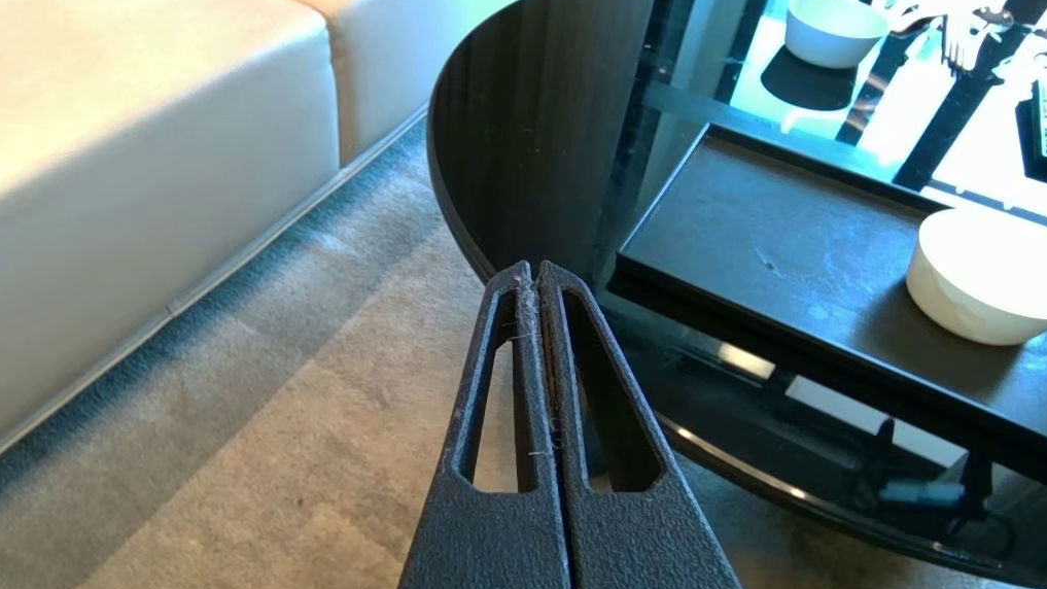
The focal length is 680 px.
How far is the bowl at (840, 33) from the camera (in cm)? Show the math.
True span ≈ 10.3 cm
Edges: (787, 21), (875, 42)
Span in the image = √((875 − 787)² + (42 − 21)²) = 90 px
Distance = focal length × true span ÷ span in the image = 680 × 10.3 ÷ 90 = 77.8 cm
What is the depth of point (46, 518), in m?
0.849
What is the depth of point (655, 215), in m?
0.594
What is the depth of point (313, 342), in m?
1.066
